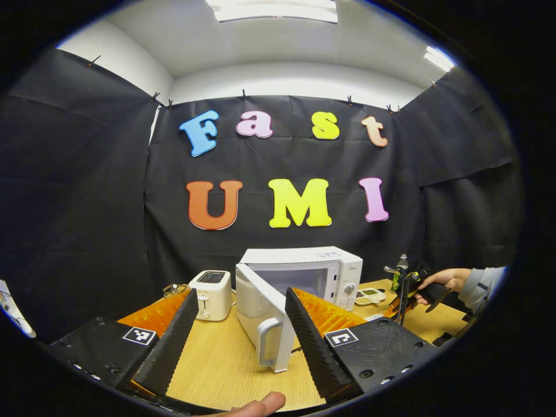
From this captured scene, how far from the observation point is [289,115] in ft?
3.48

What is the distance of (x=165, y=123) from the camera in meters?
0.92

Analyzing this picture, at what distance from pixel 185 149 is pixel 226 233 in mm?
604

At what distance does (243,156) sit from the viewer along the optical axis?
0.99m

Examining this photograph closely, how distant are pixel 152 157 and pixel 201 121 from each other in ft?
1.31

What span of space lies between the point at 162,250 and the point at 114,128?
0.81 meters

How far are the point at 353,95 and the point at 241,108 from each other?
94.1 cm

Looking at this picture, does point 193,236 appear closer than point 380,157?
Yes

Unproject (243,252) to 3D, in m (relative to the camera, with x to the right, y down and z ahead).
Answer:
(-0.168, 0.249, 0.890)

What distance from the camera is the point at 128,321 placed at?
5.9 cm

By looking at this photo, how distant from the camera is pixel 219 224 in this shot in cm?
89.8

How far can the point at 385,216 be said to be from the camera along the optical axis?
3.109 feet

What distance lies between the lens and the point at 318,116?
106.5cm

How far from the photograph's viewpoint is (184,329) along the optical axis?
0.08 metres

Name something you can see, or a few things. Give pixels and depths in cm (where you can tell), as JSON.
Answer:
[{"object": "white toaster", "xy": [211, 295], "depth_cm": 45.8}, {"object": "wooden table", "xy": [222, 364]}, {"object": "microwave", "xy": [312, 271]}]

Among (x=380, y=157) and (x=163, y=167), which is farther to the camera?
(x=380, y=157)

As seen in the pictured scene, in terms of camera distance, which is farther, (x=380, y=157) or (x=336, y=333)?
(x=380, y=157)

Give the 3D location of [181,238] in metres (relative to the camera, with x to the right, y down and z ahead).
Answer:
(-0.490, 0.175, 0.845)
